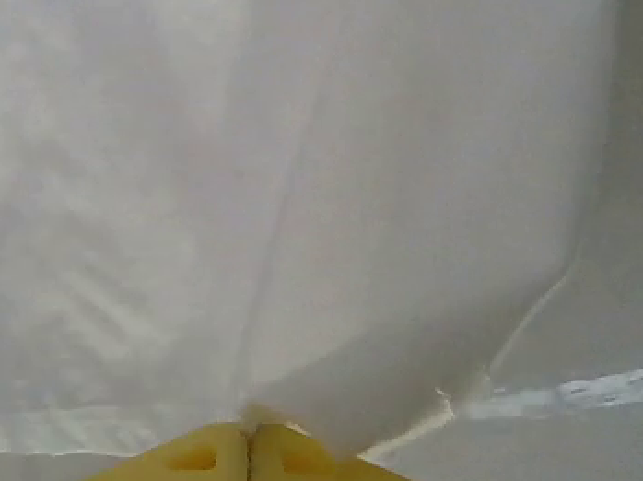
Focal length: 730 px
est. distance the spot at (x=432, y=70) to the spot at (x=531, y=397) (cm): 7.5
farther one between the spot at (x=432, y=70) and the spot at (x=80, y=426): spot at (x=80, y=426)
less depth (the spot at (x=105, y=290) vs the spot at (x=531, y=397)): spot at (x=531, y=397)
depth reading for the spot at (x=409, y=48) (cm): 15.3
